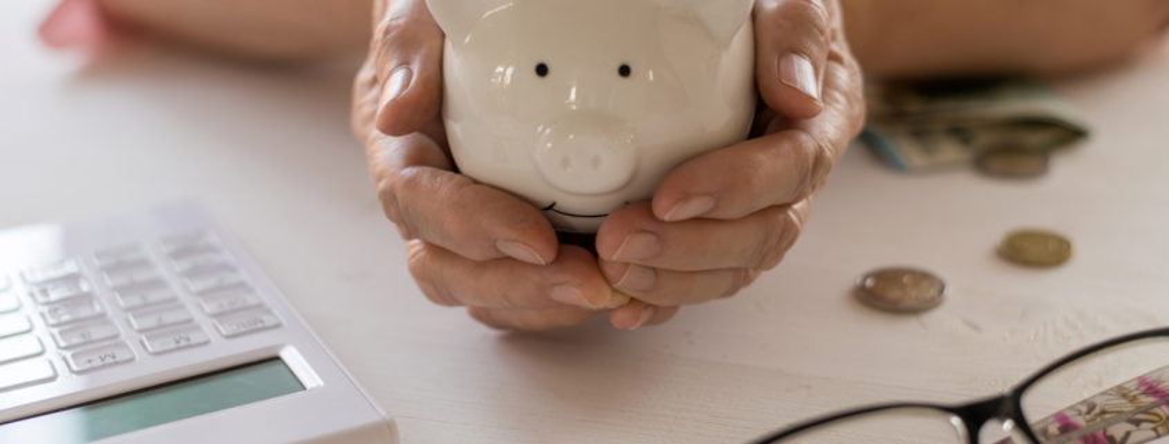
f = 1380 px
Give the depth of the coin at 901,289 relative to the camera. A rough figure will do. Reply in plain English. The coin at 901,289 sits about 39 centimetres away.
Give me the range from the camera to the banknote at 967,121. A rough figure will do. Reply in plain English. Close to 51 centimetres.
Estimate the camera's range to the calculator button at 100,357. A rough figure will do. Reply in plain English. Around 34 centimetres.
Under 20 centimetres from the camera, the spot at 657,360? no
